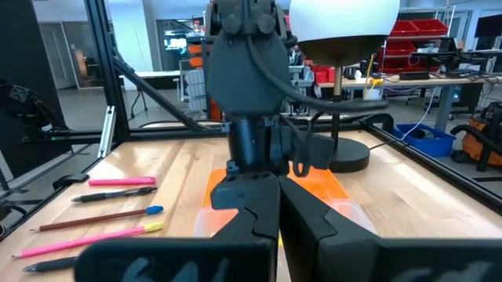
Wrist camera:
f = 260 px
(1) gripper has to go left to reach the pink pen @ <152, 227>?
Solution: yes
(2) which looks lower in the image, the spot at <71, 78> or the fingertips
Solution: the fingertips
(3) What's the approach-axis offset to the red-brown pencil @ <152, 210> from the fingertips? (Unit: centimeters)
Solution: 24.0 cm
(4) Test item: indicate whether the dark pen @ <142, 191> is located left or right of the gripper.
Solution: left
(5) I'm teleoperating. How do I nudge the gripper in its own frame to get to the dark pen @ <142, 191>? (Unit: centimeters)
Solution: 21.1 cm to the left; 19.0 cm down; 30.3 cm forward
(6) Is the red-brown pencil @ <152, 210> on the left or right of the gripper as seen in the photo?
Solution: left
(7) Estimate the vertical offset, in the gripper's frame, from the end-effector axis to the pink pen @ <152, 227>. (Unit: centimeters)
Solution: 18.6 cm down
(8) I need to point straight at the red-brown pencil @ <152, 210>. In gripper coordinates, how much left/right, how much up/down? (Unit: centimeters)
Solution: 16.8 cm to the left; 18.5 cm down
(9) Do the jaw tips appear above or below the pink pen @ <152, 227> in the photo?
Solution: above
